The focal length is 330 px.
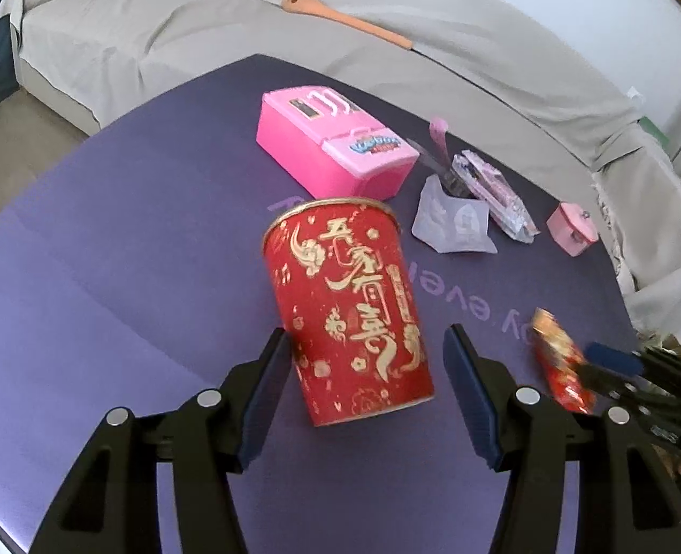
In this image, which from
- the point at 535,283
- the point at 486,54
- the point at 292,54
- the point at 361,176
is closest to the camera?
the point at 361,176

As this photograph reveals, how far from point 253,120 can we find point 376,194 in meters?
0.139

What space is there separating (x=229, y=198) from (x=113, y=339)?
11.7 centimetres

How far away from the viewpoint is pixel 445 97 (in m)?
0.559

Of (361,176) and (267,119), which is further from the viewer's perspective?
(267,119)

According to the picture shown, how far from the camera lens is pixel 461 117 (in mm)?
524

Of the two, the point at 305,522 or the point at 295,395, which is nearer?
the point at 305,522

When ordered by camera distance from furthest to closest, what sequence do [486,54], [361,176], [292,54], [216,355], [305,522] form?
[486,54], [292,54], [361,176], [216,355], [305,522]

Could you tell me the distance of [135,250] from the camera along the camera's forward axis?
160 millimetres

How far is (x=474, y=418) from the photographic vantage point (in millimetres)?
78

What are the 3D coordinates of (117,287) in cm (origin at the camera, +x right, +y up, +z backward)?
(-11.8, -0.8, -14.4)

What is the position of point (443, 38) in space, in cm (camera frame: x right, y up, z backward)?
(28.2, 67.5, -71.6)

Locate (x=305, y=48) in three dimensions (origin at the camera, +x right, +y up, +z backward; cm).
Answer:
(-7.6, 43.2, -51.4)

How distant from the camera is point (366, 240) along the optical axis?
11.6 cm

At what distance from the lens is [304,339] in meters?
0.117

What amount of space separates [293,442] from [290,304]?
6.4cm

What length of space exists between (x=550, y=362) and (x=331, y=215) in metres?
0.182

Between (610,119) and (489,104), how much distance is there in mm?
452

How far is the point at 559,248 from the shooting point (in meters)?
0.316

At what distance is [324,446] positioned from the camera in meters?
0.135

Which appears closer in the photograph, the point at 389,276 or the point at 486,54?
the point at 389,276

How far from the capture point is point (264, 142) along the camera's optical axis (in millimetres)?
241

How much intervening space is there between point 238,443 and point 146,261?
5.23 inches
